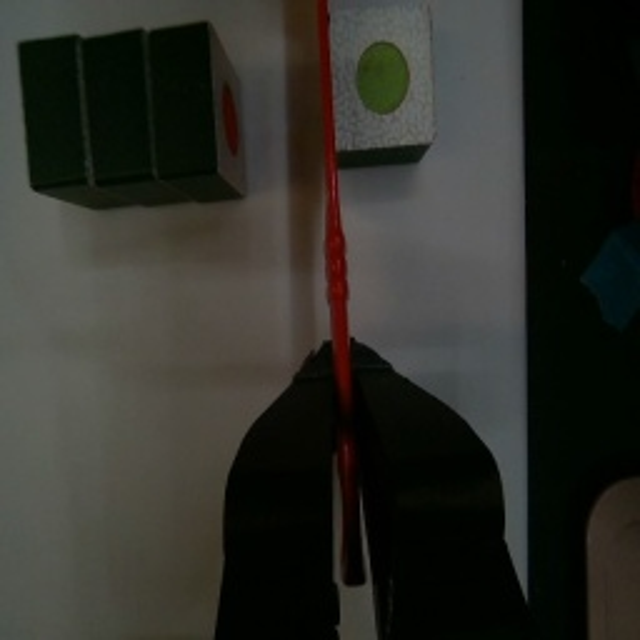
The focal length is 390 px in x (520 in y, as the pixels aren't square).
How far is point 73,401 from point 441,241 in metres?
0.18

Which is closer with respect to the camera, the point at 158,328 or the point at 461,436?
the point at 461,436

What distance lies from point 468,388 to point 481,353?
0.042ft

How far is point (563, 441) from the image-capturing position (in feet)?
0.55

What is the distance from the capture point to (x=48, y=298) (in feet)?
0.59

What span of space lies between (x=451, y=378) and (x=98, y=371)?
162 mm

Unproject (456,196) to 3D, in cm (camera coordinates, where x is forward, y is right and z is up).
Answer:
(17.0, 5.8, 4.1)

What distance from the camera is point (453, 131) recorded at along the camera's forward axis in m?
0.17

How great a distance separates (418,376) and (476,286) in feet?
0.13

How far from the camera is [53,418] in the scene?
0.18 m

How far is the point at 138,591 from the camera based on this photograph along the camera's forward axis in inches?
7.27

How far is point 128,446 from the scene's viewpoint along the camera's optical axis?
0.18m

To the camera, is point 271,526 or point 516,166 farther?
point 516,166

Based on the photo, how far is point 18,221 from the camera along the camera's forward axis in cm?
18.0

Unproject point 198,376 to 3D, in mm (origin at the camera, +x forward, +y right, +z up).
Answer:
(179, -57, -19)

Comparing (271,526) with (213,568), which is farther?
(213,568)

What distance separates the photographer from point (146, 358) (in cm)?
18.0

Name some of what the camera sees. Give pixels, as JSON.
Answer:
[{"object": "thin red knife", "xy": [328, 176]}]
